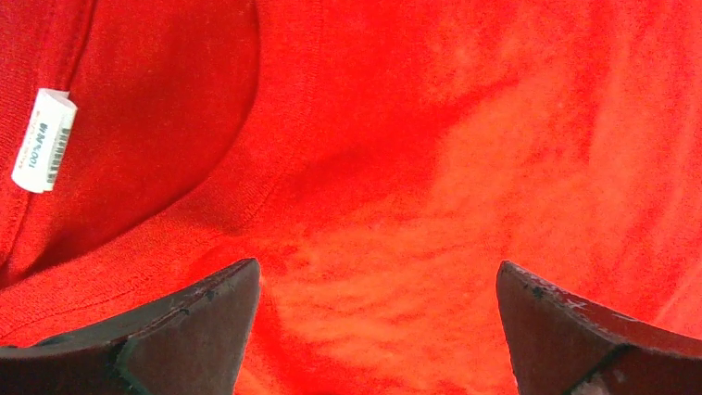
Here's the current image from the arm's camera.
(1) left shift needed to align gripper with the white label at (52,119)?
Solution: Yes.
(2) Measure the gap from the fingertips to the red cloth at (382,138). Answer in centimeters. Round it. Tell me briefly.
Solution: approx 5 cm
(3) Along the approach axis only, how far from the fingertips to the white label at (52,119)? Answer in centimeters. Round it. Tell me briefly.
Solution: Close to 1 cm.
